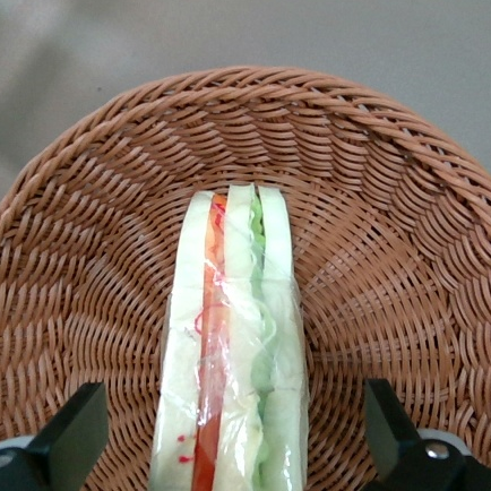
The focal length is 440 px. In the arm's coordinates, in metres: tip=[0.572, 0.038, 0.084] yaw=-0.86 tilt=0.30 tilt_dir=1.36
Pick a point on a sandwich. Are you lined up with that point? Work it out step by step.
Sandwich: pixel (231, 332)
Spot straight below the gripper: (233, 366)
Gap right in the image ≈ 0.000 m
Gap up in the image ≈ 0.013 m
Image right, in the arm's axes = (cos(yaw), sin(yaw)) = (cos(-0.86), sin(-0.86)) = (0.652, -0.758)
Image up, in the arm's axes = (-sin(yaw), cos(yaw)) = (0.758, 0.652)
Move = gap right × image right + gap up × image up = 0.000 × (0.652, -0.758) + 0.013 × (0.758, 0.652) = (0.010, 0.008) m
Goal = tip + move = (0.572, 0.038) + (0.010, 0.008) = (0.582, 0.046) m
Length of the move = √(0.010² + 0.008²) = 0.013 m
Lined up (within 0.02 m)? 0.013 < 0.02, so yes
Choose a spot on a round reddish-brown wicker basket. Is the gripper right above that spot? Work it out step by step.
Round reddish-brown wicker basket: pixel (421, 231)
Spot straight below the gripper: (233, 366)
Gap right in the image ≈ 0.080 m
Gap up in the image ≈ 0.053 m
Image right, in the arm's axes = (cos(yaw), sin(yaw)) = (cos(-0.86), sin(-0.86)) = (0.652, -0.758)
Image up, in the arm's axes = (-sin(yaw), cos(yaw)) = (0.758, 0.652)
Move = gap right × image right + gap up × image up = 0.080 × (0.652, -0.758) + 0.053 × (0.758, 0.652) = (0.092, -0.026) m
Goal = tip + move = (0.572, 0.038) + (0.092, -0.026) = (0.664, 0.012) m
Length of the move = √(0.092² + (-0.026)²) = 0.096 m
Lined up (within 0.02 m)? 0.096 ≥ 0.02, so no
